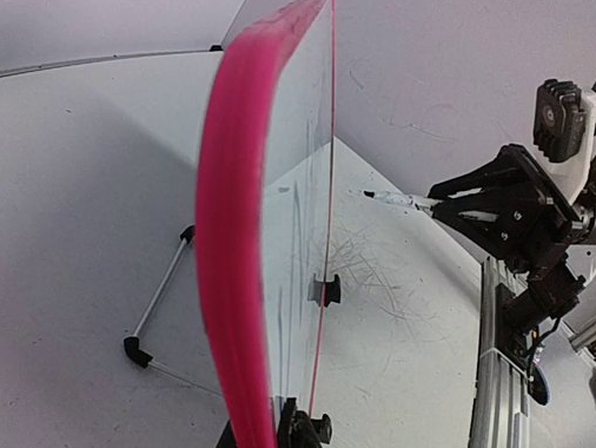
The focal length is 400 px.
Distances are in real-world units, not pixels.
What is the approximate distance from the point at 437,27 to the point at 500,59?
0.130m

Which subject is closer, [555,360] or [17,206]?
[17,206]

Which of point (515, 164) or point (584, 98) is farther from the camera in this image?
point (515, 164)

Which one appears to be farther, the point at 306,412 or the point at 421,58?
the point at 421,58

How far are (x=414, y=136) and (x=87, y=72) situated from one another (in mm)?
587

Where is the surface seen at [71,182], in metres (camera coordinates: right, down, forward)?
(-0.216, -0.040, 0.341)

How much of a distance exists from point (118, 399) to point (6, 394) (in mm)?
77

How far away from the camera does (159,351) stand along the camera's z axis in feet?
0.920

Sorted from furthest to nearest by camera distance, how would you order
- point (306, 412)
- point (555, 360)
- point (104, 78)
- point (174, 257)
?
point (555, 360) > point (104, 78) > point (174, 257) > point (306, 412)

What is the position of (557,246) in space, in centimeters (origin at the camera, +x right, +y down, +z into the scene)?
(19.1, 1.7, 25.3)

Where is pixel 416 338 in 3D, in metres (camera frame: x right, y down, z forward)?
(0.147, 0.141, 0.467)

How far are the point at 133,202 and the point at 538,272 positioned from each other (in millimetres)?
365

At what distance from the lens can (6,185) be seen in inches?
11.47

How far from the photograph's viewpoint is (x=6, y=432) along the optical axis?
0.175 metres

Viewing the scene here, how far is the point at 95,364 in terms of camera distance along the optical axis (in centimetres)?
24.3

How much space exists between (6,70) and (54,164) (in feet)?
0.696

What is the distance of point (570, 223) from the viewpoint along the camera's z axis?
23.9 cm

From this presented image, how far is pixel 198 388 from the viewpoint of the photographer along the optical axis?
0.277 m

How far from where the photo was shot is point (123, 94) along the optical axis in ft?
1.604

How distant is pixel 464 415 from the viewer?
1.364 ft

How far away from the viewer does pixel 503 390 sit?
1.541ft

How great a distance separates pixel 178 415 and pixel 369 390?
0.195 metres

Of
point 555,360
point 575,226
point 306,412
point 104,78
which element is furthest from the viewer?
point 555,360
